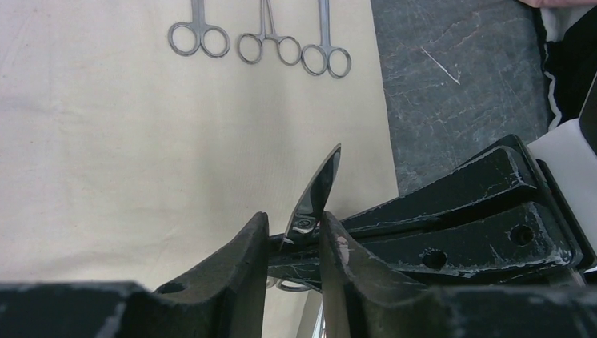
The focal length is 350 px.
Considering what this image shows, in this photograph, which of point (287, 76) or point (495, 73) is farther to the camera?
point (495, 73)

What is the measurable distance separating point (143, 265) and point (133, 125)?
0.112 meters

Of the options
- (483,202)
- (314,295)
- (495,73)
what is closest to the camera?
(483,202)

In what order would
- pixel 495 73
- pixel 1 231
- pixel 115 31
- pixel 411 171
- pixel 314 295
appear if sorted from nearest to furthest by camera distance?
1. pixel 1 231
2. pixel 115 31
3. pixel 314 295
4. pixel 411 171
5. pixel 495 73

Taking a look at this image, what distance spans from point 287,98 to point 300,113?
0.060 ft

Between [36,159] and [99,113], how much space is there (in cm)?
5.5

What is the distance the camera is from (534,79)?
47.5 cm

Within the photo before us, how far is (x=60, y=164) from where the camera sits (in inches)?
10.05

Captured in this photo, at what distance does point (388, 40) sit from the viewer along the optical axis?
15.15 inches

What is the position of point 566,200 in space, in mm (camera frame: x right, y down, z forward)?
(111, 13, 142)

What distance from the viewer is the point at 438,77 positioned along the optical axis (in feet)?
1.343

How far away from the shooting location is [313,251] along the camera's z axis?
0.520ft

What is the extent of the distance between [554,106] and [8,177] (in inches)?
23.85

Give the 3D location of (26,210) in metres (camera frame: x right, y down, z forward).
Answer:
(-0.196, 0.030, 0.245)

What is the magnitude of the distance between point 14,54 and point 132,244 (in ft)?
0.533

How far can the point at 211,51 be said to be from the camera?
0.307 m

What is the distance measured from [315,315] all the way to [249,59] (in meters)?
0.246

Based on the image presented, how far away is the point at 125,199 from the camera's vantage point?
270 millimetres

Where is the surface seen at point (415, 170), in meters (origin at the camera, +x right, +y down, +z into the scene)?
(0.131, 0.001, 0.386)

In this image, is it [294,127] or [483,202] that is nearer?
[483,202]

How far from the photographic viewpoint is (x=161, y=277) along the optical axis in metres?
0.275

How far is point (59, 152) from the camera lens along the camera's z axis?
256 mm

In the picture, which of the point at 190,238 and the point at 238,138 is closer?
the point at 190,238
